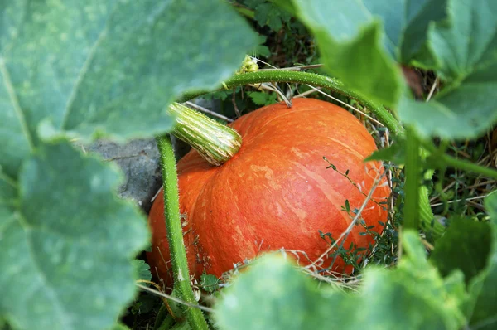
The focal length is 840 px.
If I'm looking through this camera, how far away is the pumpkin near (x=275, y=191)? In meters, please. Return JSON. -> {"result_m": 0.776}
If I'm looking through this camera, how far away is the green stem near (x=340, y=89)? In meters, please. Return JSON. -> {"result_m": 0.804}
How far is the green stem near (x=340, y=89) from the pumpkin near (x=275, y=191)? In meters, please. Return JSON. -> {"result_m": 0.118}
